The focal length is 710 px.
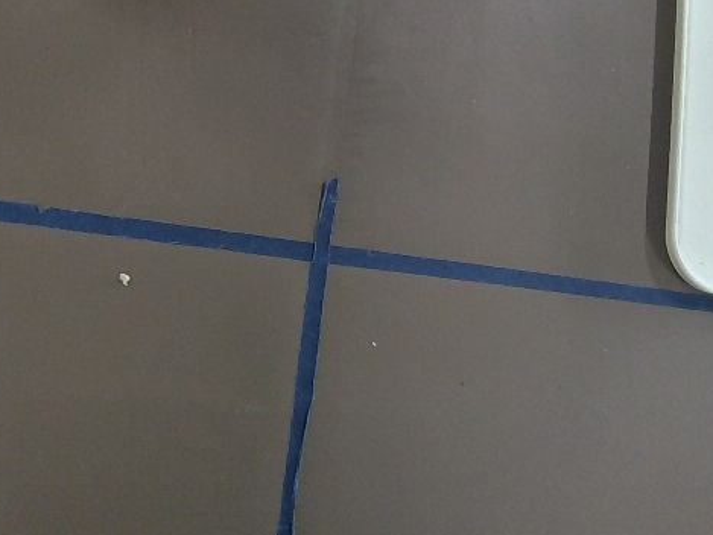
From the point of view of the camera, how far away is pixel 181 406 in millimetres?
350

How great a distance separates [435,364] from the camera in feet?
1.243

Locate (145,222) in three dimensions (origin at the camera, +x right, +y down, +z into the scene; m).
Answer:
(-0.103, -0.022, 0.349)

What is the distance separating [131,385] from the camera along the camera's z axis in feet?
1.133

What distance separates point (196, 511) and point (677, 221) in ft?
1.003

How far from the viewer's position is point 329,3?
374 mm

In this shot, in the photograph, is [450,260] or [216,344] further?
[450,260]

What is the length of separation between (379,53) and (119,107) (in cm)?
13.7

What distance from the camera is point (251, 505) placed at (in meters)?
0.355

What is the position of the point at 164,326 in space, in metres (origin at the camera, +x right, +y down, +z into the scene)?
(-0.093, 0.028, 0.350)

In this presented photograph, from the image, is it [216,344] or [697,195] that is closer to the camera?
[216,344]

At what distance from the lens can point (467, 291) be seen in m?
0.384

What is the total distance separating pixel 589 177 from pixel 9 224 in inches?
12.02

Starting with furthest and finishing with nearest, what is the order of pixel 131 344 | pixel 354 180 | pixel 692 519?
pixel 692 519, pixel 354 180, pixel 131 344

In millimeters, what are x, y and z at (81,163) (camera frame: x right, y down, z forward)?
(-132, -50, 344)

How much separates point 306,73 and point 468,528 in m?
0.255

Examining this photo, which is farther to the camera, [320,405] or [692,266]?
[692,266]

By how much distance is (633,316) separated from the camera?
1.332 ft

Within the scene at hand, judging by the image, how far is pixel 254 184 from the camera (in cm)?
36.2

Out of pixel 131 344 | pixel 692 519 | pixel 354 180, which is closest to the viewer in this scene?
pixel 131 344

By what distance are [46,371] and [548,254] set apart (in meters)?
0.264

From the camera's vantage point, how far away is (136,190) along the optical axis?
0.349 metres

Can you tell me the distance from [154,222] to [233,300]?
0.177 feet
